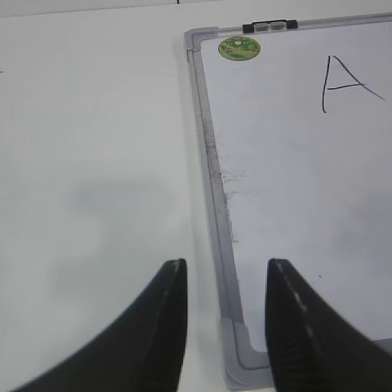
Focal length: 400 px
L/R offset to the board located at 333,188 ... right by 4.1 in
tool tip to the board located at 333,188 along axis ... 10.1 in
